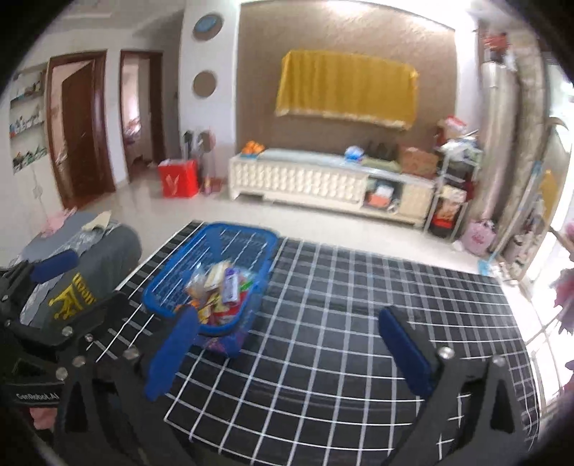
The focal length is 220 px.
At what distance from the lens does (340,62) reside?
1.311 metres

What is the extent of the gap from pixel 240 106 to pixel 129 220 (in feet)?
4.930

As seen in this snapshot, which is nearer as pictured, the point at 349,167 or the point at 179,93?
the point at 349,167

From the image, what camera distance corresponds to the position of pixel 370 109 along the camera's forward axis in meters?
1.488

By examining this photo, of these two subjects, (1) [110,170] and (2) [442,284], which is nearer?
(2) [442,284]

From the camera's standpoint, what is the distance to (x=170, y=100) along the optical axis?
2.487m

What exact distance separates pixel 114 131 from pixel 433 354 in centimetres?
331.5

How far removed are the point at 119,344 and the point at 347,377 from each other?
0.455 metres

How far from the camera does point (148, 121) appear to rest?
274.8cm

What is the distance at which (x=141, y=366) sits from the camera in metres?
0.059

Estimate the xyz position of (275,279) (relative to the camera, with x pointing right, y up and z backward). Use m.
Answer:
(-0.029, -0.086, -0.522)

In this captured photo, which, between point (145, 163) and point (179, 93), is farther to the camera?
point (145, 163)

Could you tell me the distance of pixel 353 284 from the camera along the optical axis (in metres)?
0.519

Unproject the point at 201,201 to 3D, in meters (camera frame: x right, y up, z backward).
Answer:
(-0.802, 0.399, -1.915)

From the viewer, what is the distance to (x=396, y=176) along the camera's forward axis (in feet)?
4.869

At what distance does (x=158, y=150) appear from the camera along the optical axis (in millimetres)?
2978

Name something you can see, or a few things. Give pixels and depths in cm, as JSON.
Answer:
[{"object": "basket", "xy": [161, 283], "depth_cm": 32.9}, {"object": "tablecloth", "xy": [359, 323], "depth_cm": 42.2}]

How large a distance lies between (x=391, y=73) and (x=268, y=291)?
1.920 m
